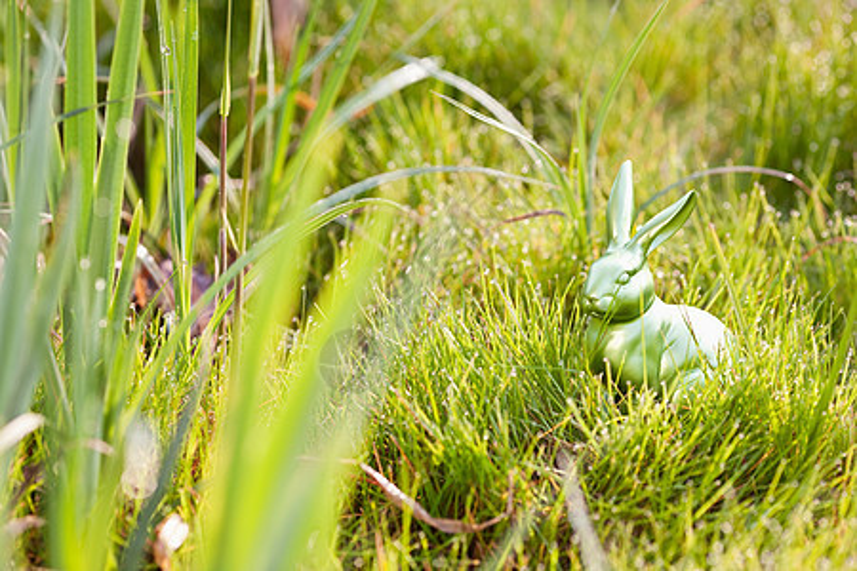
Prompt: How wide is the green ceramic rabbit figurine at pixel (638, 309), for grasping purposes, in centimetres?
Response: About 5.6 cm.

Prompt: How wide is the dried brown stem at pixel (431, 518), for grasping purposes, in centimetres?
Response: About 0.4 cm.

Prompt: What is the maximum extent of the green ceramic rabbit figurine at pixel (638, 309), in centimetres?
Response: About 10.7 cm.

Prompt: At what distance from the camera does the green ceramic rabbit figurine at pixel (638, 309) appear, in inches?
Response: About 24.6 in.

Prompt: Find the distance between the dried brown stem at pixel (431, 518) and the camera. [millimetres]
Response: About 556 mm.

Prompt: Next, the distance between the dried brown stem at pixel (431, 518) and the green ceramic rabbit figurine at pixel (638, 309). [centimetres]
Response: About 14.7 cm.

